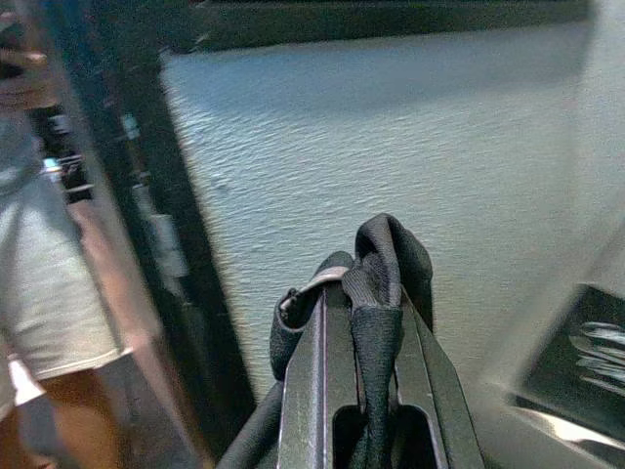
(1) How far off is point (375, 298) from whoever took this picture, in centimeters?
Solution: Looks like 8.2 cm.
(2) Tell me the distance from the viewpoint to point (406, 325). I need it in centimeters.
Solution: Maybe 8.2 cm.
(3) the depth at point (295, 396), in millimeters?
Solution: 70 mm from the camera.
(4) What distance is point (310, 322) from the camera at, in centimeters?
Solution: I'd estimate 8.7 cm.
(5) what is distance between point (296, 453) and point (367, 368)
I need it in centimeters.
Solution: It's about 1.9 cm.
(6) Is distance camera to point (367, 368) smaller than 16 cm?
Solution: yes
